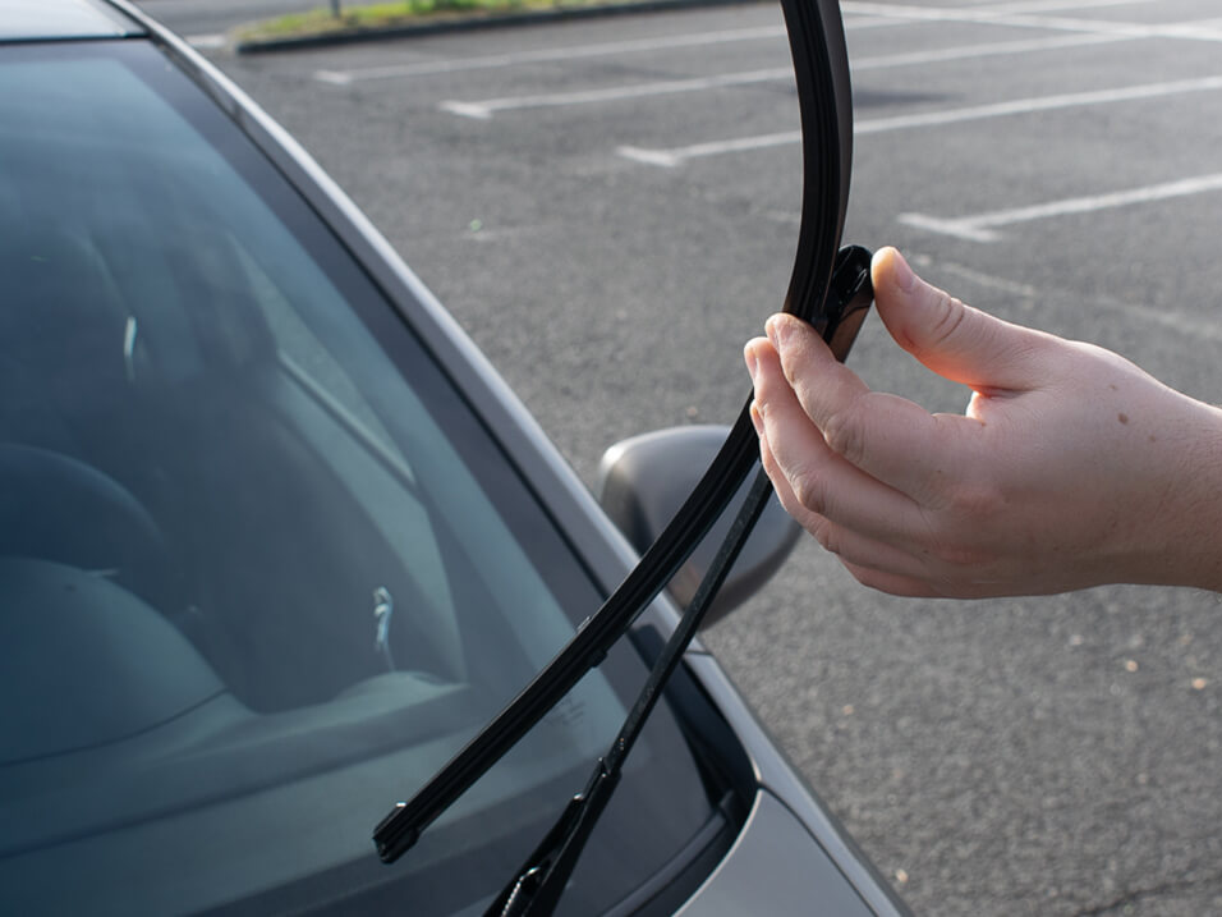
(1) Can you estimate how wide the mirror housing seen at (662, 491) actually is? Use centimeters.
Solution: Roughly 19.0 cm.
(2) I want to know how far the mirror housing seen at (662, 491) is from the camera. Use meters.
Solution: Roughly 1.694 m.
